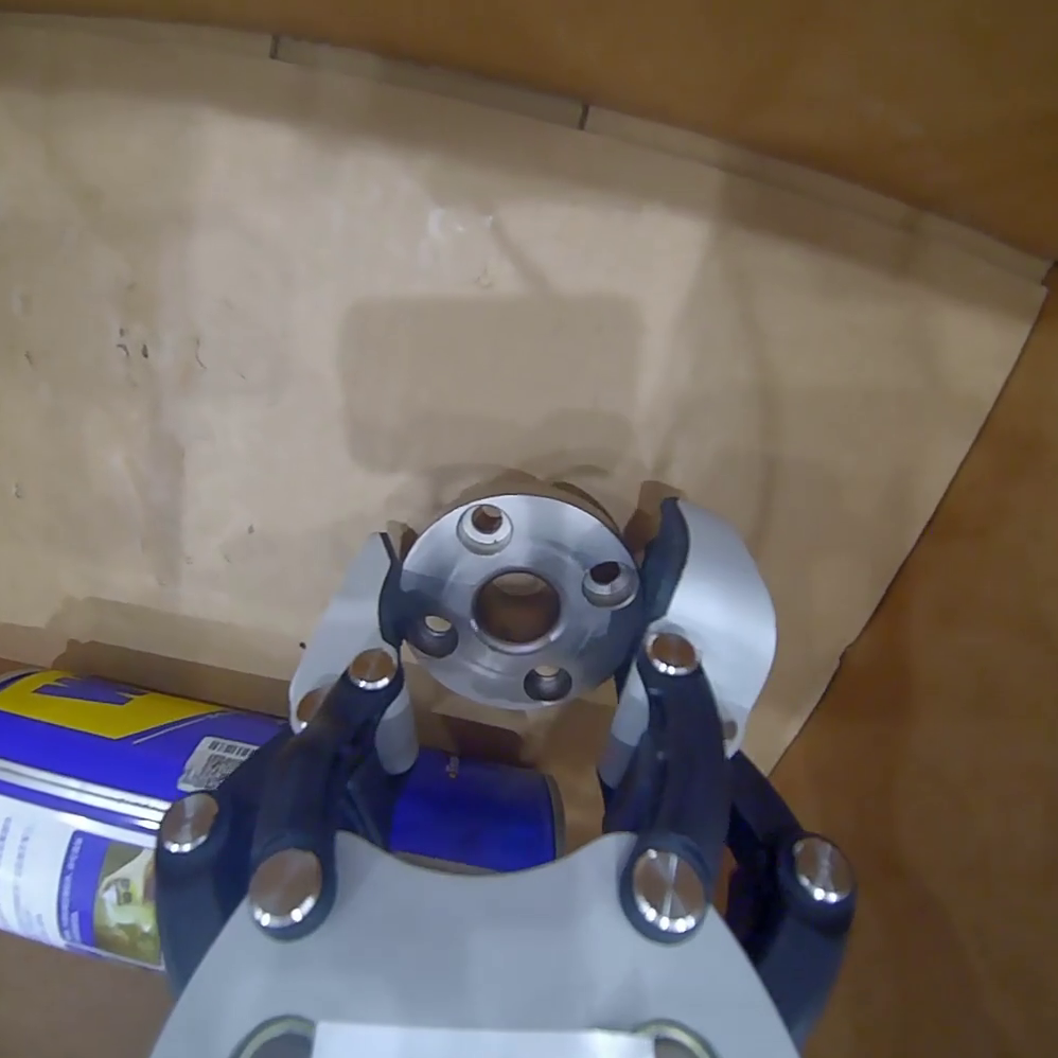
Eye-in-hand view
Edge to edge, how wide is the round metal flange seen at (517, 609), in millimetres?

47

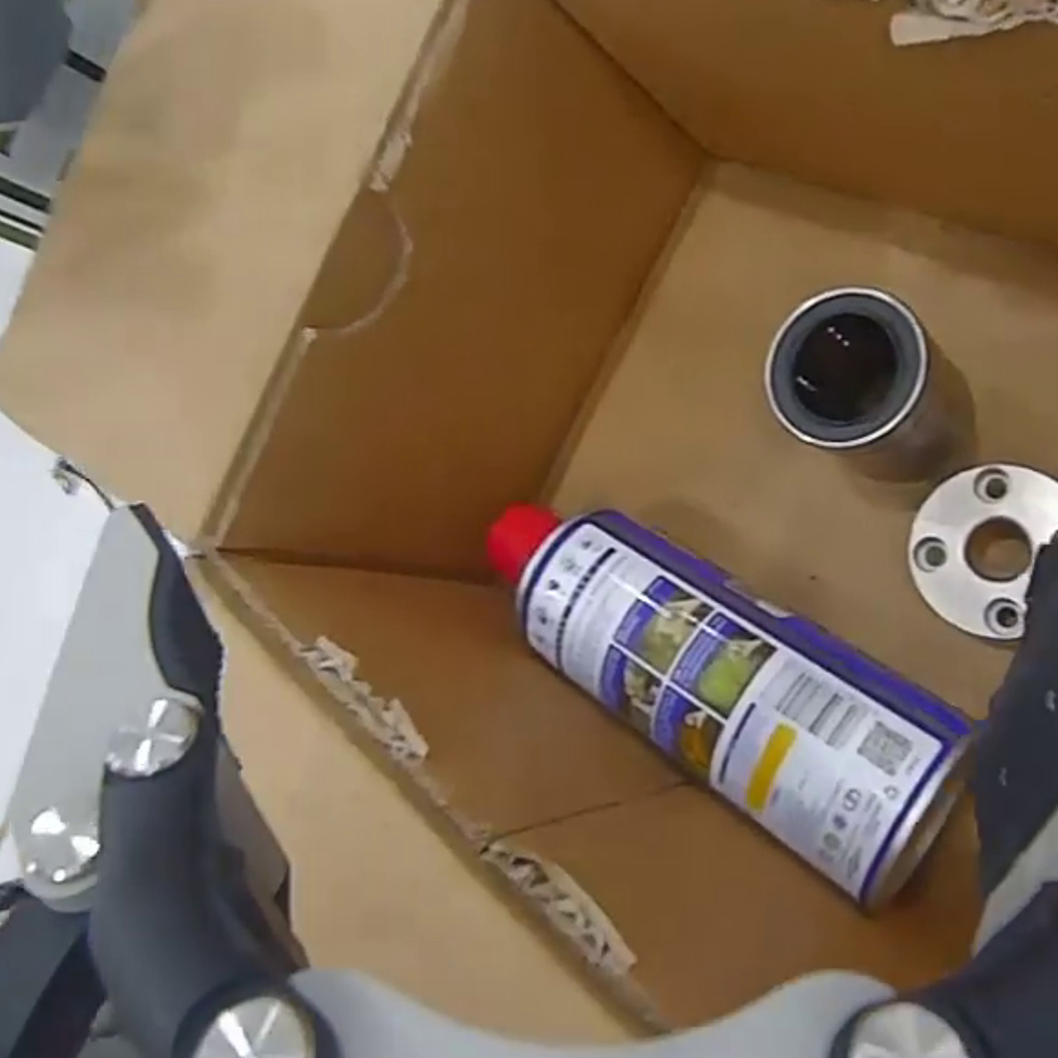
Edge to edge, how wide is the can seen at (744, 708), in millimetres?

60

